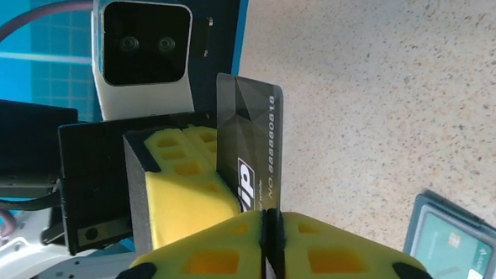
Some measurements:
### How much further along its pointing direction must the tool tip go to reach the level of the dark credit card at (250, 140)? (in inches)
0.7 in

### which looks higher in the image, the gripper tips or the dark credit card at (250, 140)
the dark credit card at (250, 140)

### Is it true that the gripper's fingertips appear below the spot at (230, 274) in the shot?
no

